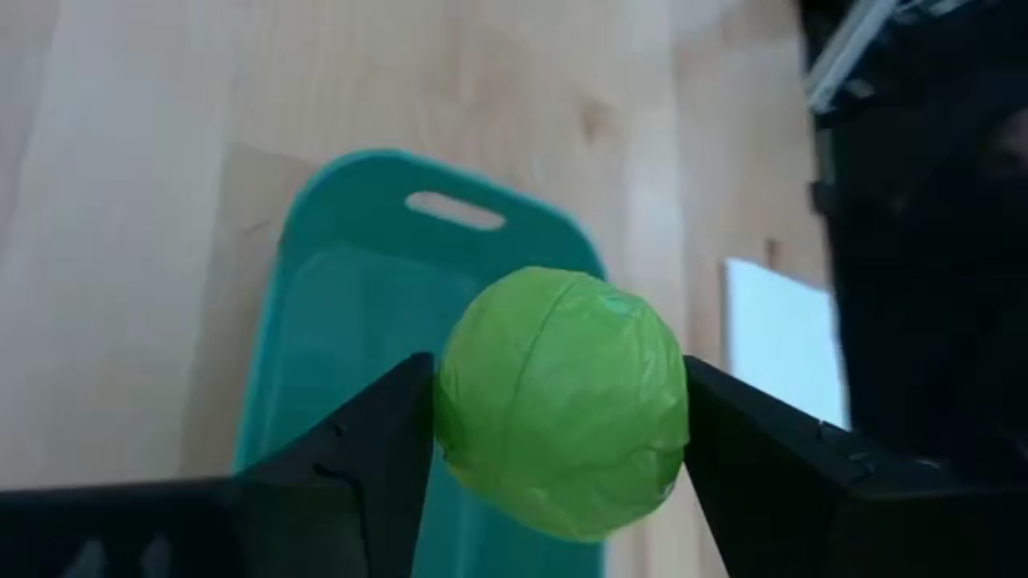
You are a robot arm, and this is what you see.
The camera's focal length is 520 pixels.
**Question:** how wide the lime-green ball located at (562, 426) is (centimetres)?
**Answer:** 4.5cm.

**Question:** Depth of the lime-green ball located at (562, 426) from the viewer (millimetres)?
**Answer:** 84mm.

